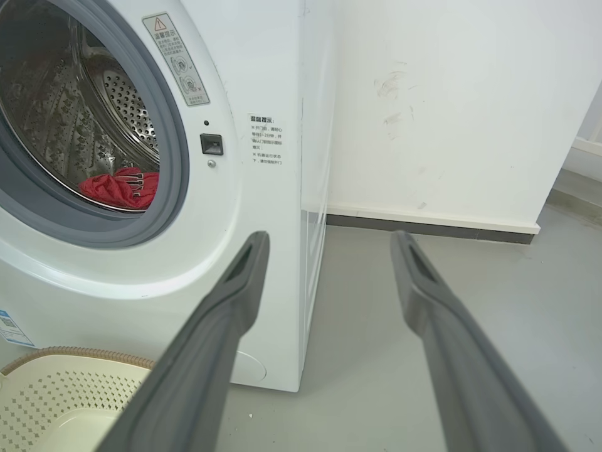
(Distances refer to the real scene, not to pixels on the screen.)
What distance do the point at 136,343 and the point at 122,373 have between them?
56mm

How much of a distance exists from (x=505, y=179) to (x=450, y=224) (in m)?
0.207

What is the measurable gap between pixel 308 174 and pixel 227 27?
0.173 m

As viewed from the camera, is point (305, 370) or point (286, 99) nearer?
point (286, 99)

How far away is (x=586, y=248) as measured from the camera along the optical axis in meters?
0.953

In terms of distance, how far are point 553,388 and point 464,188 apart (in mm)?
559

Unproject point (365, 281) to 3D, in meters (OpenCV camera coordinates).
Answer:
(0.178, 0.153, 0.852)

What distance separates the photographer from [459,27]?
0.698m

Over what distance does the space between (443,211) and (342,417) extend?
688 mm

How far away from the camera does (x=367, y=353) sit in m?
0.668

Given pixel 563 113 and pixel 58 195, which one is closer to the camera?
pixel 58 195

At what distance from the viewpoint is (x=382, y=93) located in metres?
0.815

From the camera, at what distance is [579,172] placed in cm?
128.5

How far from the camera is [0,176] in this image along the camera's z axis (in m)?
0.448

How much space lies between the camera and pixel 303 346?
0.559 metres

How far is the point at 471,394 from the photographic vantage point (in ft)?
0.192

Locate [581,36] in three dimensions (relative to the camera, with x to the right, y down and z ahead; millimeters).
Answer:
(669, -453, 656)

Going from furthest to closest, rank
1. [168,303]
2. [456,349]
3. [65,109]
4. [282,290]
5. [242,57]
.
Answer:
[65,109] → [168,303] → [282,290] → [242,57] → [456,349]

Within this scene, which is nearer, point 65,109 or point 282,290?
point 282,290

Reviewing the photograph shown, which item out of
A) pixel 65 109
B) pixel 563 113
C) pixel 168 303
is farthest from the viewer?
pixel 563 113

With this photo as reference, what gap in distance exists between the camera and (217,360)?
72mm

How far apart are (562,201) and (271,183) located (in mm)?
1394

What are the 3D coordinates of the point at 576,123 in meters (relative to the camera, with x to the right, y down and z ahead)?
(0.745, -0.277, 0.761)
